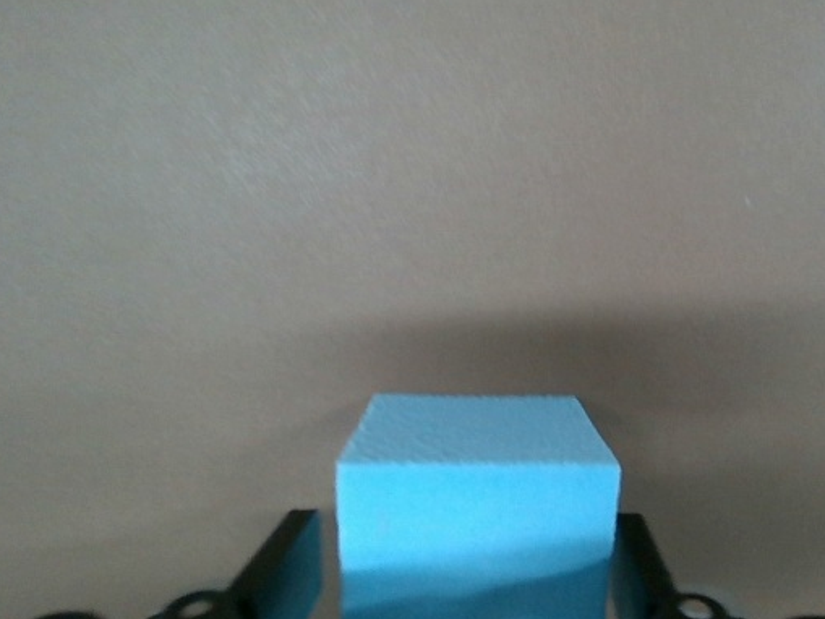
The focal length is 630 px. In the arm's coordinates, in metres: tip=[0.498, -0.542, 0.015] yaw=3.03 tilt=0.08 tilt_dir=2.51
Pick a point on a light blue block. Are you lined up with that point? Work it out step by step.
Light blue block: pixel (474, 535)
Going straight down, the gripper lands at: (466, 536)
Gap right in the image: about 0.002 m
Gap up in the image: about 0.016 m
Image right, in the arm's axes = (cos(yaw), sin(yaw)) = (cos(3.03), sin(3.03)) = (-0.994, 0.111)
Image up, in the arm's axes = (-sin(yaw), cos(yaw)) = (-0.111, -0.994)
Move = gap right * image right + gap up * image up = 0.002 * (-0.994, 0.111) + 0.016 * (-0.111, -0.994) = (-0.004, -0.016) m
Target = tip + move = (0.498, -0.542) + (-0.004, -0.016) = (0.494, -0.558) m
Distance to move = sqrt((-0.004)^2 + (-0.016)^2) = 0.016 m
Lined up (within 0.02 m)? 0.016 < 0.02, so yes
